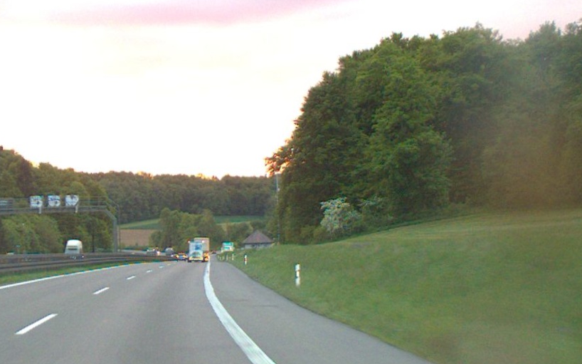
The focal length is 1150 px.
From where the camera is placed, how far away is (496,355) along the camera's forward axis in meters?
15.4

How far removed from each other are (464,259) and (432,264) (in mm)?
2519

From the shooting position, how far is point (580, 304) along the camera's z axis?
57.9ft

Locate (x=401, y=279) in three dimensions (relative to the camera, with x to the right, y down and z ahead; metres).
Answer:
(2.70, 2.29, 28.63)

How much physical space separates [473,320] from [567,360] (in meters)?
6.31

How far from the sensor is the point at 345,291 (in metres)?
31.3

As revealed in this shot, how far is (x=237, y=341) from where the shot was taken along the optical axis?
19479 mm

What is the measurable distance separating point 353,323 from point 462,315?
5203 mm

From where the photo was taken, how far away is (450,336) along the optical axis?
1812cm

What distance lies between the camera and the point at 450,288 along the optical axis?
26.0 m

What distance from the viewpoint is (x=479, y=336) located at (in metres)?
17.5

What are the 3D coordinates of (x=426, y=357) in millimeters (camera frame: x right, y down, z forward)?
(1984, 2468, 17153)

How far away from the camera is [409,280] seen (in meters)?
29.7

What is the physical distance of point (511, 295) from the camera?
1977 cm

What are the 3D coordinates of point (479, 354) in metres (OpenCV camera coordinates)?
(2.50, 2.20, 15.64)
